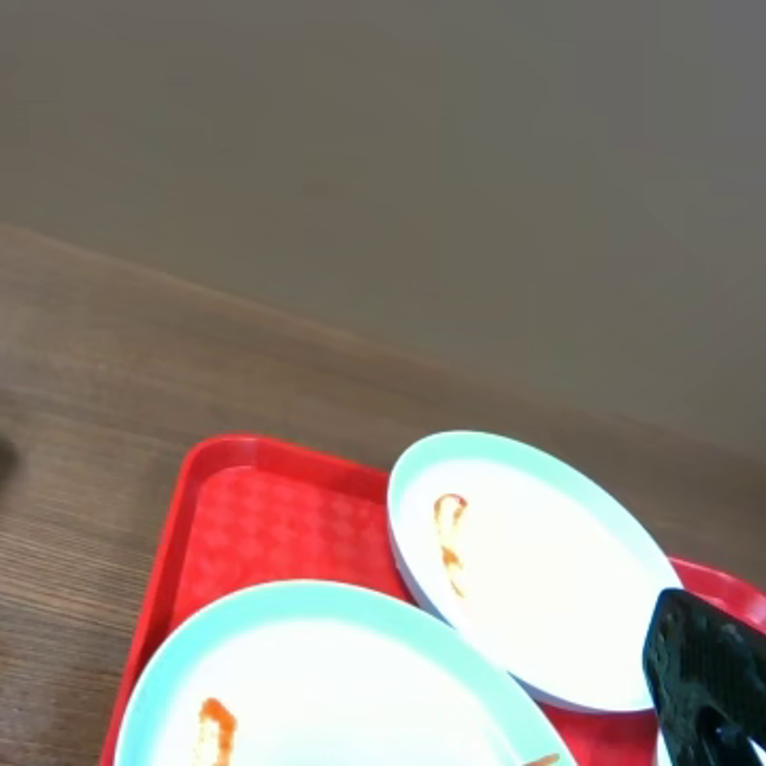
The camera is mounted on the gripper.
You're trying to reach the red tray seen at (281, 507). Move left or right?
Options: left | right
left
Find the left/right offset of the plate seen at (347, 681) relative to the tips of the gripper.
0.020 m to the right
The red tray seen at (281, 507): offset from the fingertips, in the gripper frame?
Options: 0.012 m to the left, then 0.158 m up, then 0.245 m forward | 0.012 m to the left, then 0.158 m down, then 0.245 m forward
0.012 m to the left, then 0.158 m down, then 0.245 m forward
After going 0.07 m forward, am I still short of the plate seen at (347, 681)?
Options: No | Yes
Yes
